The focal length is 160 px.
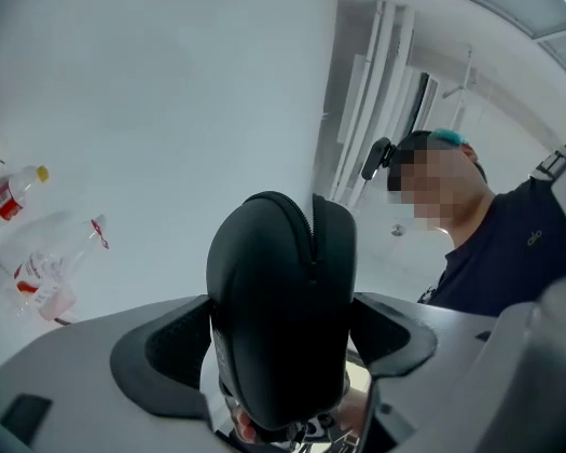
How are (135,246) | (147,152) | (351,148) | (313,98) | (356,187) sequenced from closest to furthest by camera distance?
(147,152), (135,246), (313,98), (351,148), (356,187)

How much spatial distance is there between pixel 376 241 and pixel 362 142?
5.826 feet

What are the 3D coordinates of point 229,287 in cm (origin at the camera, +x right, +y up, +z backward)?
(-3.1, -3.6, -9.0)

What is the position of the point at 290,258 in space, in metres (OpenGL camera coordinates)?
(0.004, -0.016, -0.083)

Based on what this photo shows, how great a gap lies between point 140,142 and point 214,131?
25.1 centimetres

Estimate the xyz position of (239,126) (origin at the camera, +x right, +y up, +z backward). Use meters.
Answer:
(-0.175, 0.403, -0.579)

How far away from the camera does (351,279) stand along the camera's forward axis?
0.291 feet

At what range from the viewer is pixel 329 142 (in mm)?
1710

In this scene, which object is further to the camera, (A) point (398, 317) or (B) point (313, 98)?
(B) point (313, 98)

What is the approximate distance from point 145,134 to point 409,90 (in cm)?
189.9

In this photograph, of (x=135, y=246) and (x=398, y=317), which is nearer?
(x=398, y=317)

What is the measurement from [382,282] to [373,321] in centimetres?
345.3

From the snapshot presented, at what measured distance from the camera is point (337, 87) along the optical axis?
1.308m

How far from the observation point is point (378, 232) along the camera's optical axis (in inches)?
95.93

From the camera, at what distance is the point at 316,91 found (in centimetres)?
100.9

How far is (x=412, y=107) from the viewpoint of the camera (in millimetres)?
1045

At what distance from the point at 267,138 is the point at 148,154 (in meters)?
0.595

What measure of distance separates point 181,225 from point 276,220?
58.3 cm

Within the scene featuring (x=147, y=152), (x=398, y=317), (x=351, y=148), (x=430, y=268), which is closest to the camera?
(x=398, y=317)

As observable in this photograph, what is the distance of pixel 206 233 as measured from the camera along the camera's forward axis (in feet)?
2.231

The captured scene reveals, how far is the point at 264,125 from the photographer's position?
71.2 cm

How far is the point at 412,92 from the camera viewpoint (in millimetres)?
959

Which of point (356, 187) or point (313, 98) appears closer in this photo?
point (313, 98)
